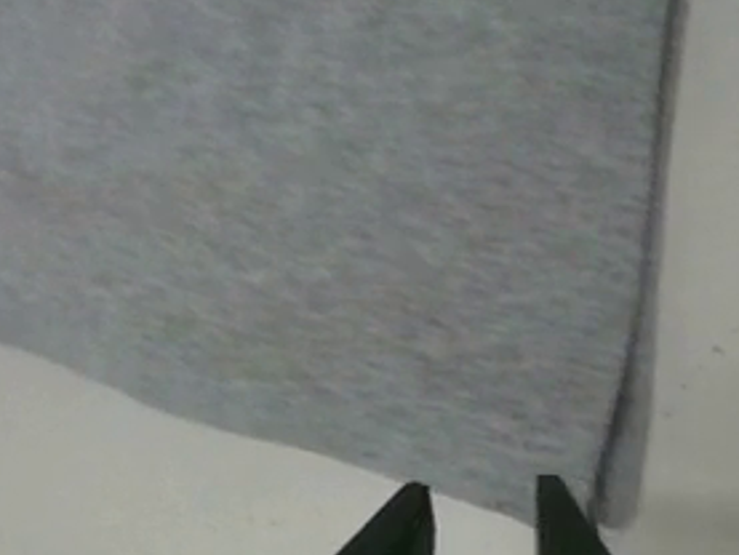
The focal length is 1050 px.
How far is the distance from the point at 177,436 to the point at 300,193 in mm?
86

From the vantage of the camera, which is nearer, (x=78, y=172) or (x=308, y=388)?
(x=308, y=388)

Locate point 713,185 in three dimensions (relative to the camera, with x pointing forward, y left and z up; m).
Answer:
(0.186, -0.062, 0.017)

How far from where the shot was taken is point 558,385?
0.690 feet

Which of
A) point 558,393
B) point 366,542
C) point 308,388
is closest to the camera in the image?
point 366,542

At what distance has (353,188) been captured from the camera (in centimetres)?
24.9

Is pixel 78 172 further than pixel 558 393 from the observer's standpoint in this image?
Yes

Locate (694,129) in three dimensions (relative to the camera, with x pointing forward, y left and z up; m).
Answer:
(0.188, -0.059, 0.027)

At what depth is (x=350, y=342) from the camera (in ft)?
0.827

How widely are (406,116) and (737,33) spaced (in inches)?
3.11

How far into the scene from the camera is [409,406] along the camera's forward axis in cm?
24.0

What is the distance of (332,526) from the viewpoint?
26.1cm

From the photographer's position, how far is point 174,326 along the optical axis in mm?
299

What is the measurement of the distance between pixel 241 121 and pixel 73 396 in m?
0.116

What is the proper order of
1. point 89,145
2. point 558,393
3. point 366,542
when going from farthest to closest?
1. point 89,145
2. point 558,393
3. point 366,542

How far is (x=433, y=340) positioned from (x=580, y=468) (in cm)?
4.6

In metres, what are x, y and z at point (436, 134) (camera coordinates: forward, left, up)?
(0.231, -0.015, 0.031)

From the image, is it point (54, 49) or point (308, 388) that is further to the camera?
point (54, 49)

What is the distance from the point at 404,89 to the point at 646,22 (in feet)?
0.201

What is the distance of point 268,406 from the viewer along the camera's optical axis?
10.81 inches

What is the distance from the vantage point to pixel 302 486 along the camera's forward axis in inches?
10.55

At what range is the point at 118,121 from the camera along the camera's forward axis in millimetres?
312
